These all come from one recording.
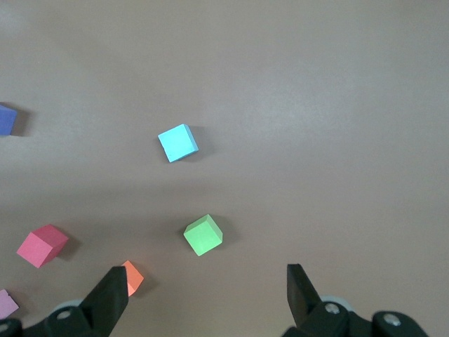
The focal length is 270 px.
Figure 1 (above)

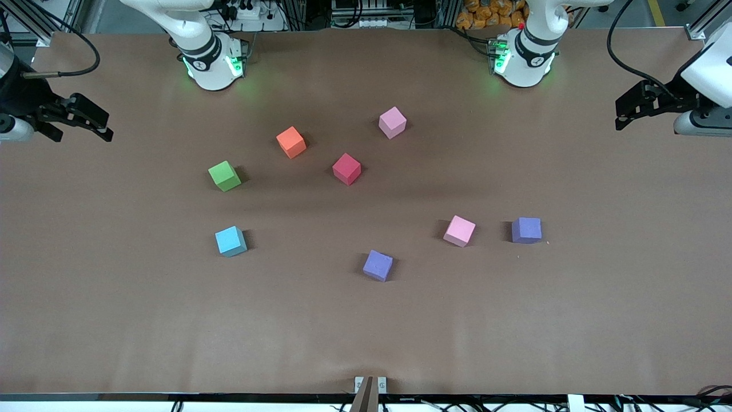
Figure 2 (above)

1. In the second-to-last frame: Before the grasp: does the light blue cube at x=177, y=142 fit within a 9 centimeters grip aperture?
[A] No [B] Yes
B
